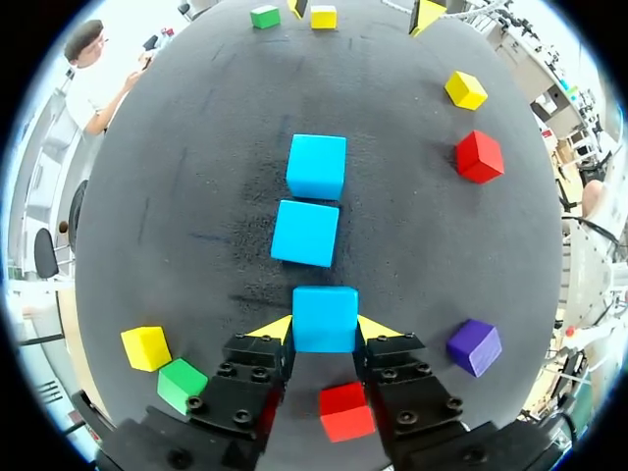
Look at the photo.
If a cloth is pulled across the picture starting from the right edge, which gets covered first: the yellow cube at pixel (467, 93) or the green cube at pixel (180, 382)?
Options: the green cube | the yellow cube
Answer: the yellow cube
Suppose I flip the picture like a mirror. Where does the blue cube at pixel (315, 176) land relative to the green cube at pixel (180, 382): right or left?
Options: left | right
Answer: left
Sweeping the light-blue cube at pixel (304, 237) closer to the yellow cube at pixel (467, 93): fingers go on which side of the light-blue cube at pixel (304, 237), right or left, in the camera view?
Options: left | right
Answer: left
